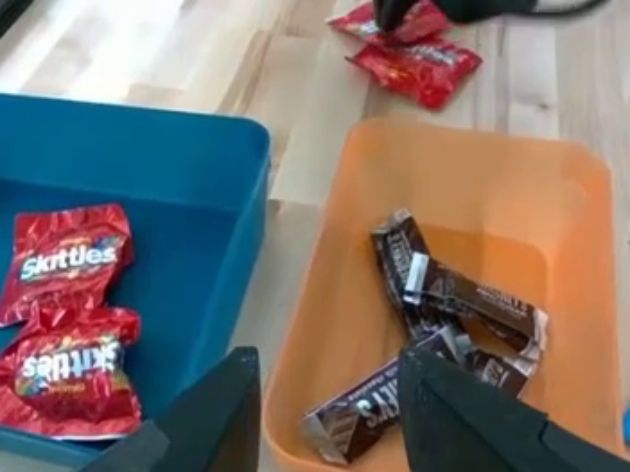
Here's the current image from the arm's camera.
**Someone told to hand over the right one of the dark brown candy at pixel <438, 289> and the red candy at pixel <70, 243>, as seen in this photo, gives the dark brown candy at pixel <438, 289>. Was that wrong?**
No.

**In the image, which direction should the red candy at pixel <70, 243> be nudged to increase its distance from the dark brown candy at pixel <438, 289>, right or left?**
Left.

